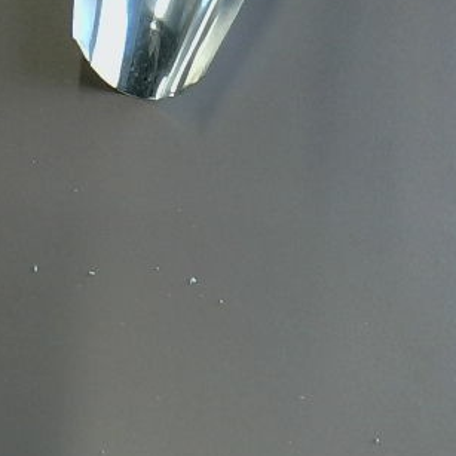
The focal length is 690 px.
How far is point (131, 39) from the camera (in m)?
0.335
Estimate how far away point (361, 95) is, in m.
0.345
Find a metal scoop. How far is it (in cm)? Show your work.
Pixel: (153, 14)
Endpoints: (73, 26), (229, 26)
Span in pixels = 229 - 73 = 156 px
Physical span ≈ 7.5 cm
Distance = focal length * physical span / span in pixels = 690 * 7.5 / 156 = 33.2 cm
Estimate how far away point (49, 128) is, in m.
0.354
